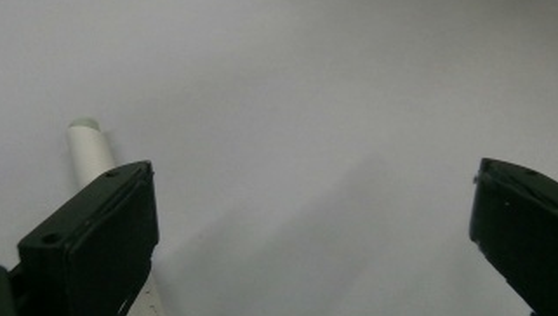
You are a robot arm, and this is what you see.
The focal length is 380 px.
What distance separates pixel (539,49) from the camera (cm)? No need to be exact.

19

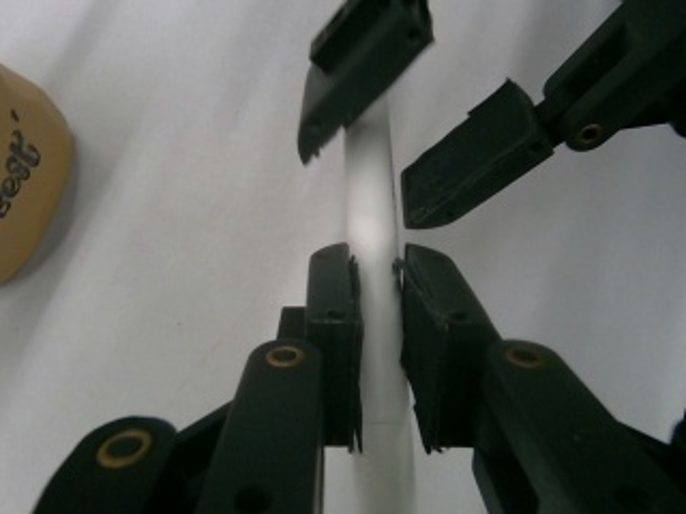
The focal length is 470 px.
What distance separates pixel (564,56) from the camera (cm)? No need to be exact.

20

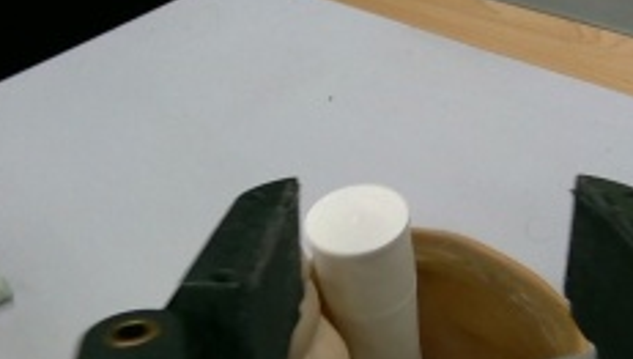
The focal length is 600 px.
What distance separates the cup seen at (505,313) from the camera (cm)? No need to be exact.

15

